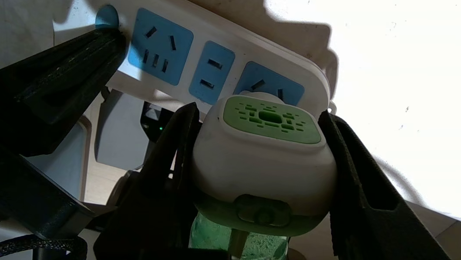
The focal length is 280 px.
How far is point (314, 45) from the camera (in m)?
0.20
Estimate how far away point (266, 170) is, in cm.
8.2
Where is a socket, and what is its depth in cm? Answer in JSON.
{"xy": [216, 61], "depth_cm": 17.8}
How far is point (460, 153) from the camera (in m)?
0.23
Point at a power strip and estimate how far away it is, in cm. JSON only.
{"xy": [198, 58], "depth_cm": 17.8}
